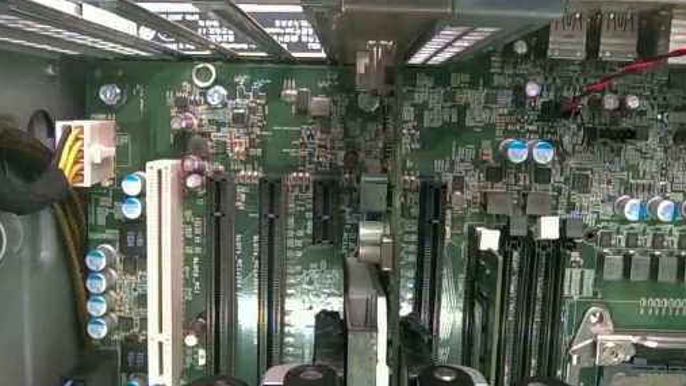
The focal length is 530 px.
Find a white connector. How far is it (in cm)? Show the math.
Pixel: (98, 132)
Edge pixels: (85, 121), (85, 186)
Size in the image = 186 − 121 = 65 px
Physical size ≈ 2.3 cm
Depth = focal length × physical size / size in the image = 530 × 2.3 / 65 = 18.8 cm
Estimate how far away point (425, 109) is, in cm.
20.4
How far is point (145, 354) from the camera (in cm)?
21.2
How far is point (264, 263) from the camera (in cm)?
21.0
